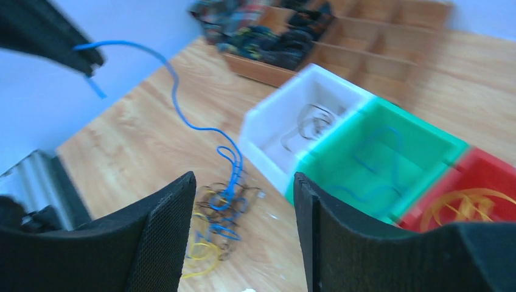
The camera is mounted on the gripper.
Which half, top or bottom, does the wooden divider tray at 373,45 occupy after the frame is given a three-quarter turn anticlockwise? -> bottom
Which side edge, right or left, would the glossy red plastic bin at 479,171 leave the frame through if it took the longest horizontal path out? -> left
